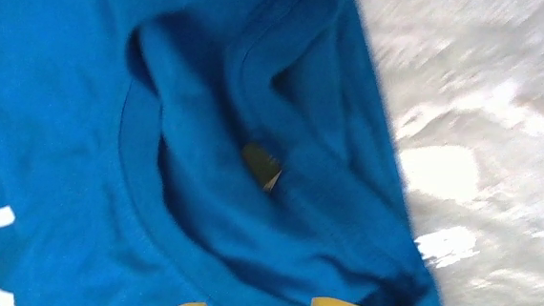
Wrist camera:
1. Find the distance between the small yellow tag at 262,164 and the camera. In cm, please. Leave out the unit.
15.3
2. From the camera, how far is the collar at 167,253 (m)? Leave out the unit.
0.168
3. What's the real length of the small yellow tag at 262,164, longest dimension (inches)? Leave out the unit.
0.8
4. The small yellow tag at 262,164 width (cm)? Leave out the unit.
1.1
